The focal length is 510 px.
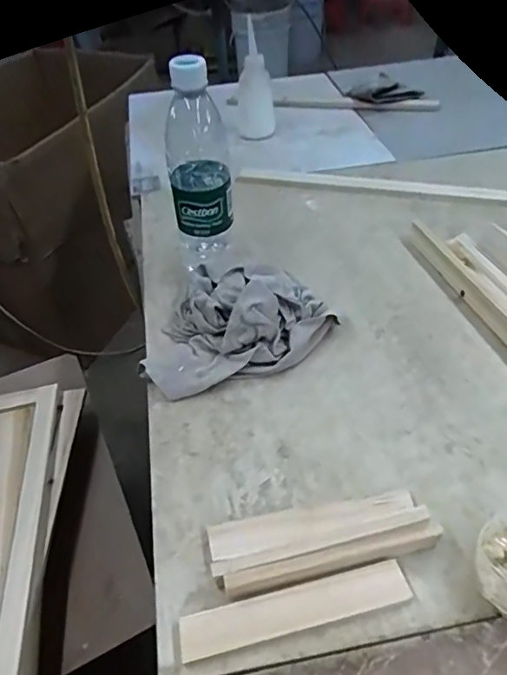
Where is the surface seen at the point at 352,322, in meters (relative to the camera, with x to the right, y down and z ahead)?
(0.103, -0.016, 0.530)

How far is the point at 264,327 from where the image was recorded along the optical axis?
472 mm

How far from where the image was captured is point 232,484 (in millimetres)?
414

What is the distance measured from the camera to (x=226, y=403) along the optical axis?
47.0 centimetres

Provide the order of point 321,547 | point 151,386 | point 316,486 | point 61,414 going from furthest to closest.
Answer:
point 61,414, point 151,386, point 316,486, point 321,547

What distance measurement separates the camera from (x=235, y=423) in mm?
456

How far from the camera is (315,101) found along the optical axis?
91.4 cm

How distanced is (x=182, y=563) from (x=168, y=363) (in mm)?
180

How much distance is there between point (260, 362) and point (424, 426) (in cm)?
15.8

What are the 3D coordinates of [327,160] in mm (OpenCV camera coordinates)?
(112, -269, 766)

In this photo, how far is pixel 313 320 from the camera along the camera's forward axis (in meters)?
0.505

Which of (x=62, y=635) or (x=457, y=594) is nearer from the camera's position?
(x=457, y=594)

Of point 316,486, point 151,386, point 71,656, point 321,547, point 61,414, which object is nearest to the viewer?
point 321,547

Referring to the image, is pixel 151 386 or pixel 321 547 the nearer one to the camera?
pixel 321 547

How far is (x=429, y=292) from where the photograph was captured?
554 millimetres

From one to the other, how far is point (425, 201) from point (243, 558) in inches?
20.39

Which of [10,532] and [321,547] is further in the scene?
[10,532]

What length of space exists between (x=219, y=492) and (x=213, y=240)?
0.294 m

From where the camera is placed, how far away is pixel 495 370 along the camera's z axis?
482 millimetres

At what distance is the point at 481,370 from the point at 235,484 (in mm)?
258

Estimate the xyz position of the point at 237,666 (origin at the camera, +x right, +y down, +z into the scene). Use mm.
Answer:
(-10, 215, 330)

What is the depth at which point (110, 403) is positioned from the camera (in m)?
1.563

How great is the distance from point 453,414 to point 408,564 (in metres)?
0.144
